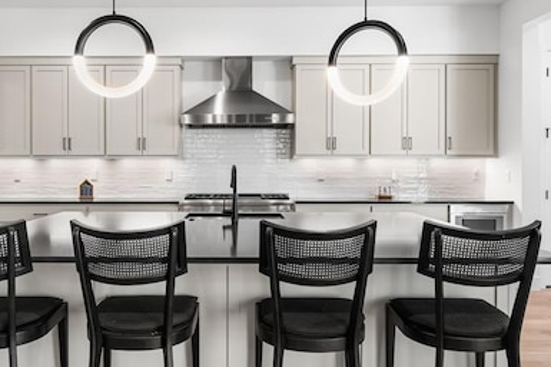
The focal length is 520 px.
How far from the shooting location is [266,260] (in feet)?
6.74

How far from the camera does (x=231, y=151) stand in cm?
588

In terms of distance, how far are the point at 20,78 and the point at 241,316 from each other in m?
4.21

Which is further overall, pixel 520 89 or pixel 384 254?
pixel 520 89

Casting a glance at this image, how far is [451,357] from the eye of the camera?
2.64 m

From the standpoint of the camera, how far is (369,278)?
8.47 ft

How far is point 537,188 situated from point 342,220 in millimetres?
3072

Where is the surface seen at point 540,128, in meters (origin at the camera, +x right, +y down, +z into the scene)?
(2.66, -0.56, 5.47)

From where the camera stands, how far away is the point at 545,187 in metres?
5.66

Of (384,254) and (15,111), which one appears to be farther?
(15,111)

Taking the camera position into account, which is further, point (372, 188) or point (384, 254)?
point (372, 188)

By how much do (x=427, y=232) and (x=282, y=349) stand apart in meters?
0.75

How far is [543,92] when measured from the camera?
18.5 ft

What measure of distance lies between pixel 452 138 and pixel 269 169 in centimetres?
201

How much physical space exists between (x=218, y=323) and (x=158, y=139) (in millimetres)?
3307

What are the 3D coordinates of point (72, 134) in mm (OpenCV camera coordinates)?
(-2207, -535, 5403)

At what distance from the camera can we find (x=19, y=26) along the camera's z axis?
5.33m

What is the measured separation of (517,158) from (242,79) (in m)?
2.94

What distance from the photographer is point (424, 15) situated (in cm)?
569

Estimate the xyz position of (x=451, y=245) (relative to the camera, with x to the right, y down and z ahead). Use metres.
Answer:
(0.67, 0.24, 2.05)

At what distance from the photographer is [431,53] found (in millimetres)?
5700
